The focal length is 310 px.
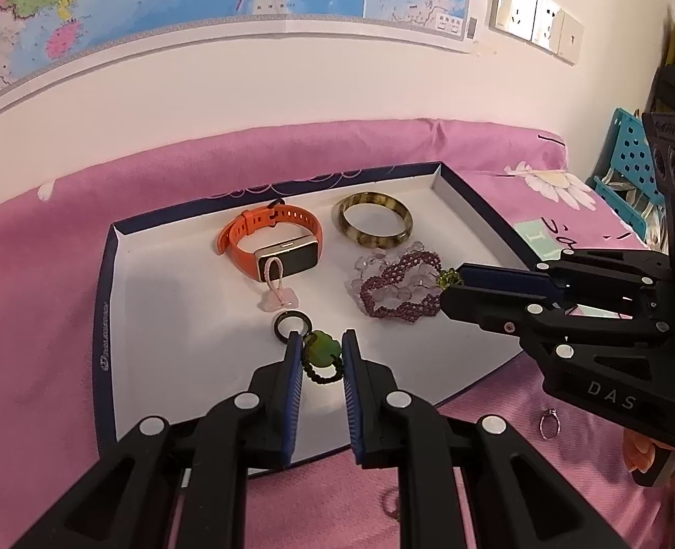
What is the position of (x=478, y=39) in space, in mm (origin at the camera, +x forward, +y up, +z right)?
(271, 280, 177)

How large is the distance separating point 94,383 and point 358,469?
138mm

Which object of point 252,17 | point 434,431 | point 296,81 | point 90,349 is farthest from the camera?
point 296,81

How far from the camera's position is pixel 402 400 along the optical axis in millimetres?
80

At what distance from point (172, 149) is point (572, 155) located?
0.762 m

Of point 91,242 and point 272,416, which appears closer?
point 272,416

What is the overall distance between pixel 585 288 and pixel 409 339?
4.30 inches

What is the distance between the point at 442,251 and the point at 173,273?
20.4 cm

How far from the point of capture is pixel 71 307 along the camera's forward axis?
0.168 m

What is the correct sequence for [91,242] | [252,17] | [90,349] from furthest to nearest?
1. [91,242]
2. [252,17]
3. [90,349]

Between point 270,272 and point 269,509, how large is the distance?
139 mm

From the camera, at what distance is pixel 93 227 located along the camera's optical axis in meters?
0.230

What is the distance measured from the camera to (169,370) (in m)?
0.153

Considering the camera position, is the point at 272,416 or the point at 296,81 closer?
the point at 272,416

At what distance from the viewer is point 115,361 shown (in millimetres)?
138

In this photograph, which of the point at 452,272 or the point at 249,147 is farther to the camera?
the point at 249,147

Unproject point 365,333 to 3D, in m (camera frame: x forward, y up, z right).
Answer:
(0.186, -0.036, 0.017)

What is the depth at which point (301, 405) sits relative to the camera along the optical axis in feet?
0.504

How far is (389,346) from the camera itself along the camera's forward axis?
18.2 cm

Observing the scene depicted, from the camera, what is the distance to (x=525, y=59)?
1.016 feet

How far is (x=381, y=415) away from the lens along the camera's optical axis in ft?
0.254

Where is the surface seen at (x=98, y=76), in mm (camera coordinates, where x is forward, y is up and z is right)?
(166, 168, -202)

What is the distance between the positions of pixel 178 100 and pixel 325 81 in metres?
0.142
